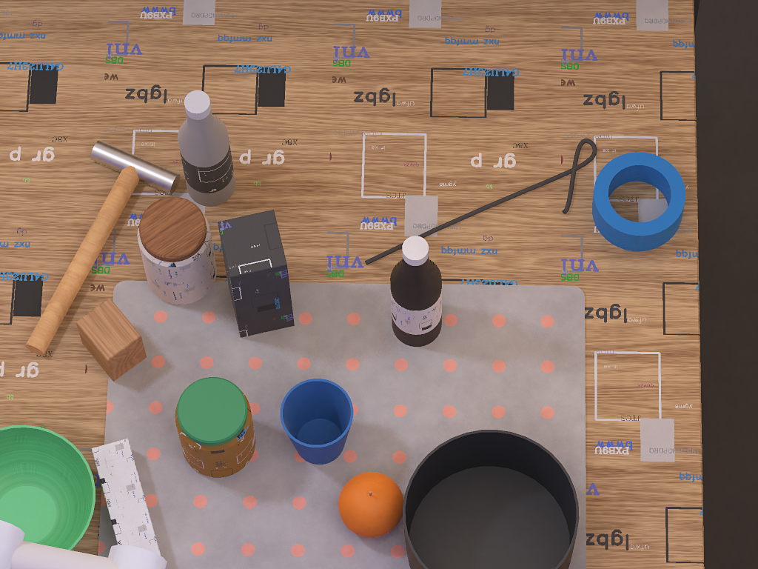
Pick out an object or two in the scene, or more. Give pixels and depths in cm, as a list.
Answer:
- bottle (416,295): 346.0 cm
- jar (215,427): 343.7 cm

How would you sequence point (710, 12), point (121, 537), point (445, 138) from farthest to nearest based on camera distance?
point (710, 12) → point (445, 138) → point (121, 537)

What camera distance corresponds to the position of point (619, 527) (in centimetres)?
351.0

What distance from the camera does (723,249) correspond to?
433.4 cm

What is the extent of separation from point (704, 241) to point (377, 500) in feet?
3.450

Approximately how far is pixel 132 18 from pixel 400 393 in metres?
0.608

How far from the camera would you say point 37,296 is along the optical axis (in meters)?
3.636

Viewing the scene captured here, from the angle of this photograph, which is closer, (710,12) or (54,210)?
(54,210)

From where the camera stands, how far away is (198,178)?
3.605 meters

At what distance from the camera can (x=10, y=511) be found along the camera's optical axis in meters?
3.527

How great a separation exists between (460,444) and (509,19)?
0.609 metres

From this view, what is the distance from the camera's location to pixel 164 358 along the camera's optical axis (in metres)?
3.599

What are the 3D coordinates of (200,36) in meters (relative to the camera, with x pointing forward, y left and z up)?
(3.767, 0.224, 0.311)

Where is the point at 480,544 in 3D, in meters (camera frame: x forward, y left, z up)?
(3.497, -0.118, -0.303)

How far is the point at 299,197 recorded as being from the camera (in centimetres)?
367.9

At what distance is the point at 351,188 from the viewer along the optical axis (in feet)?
12.082

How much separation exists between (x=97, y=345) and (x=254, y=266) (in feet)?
0.756

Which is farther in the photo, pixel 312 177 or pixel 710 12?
pixel 710 12
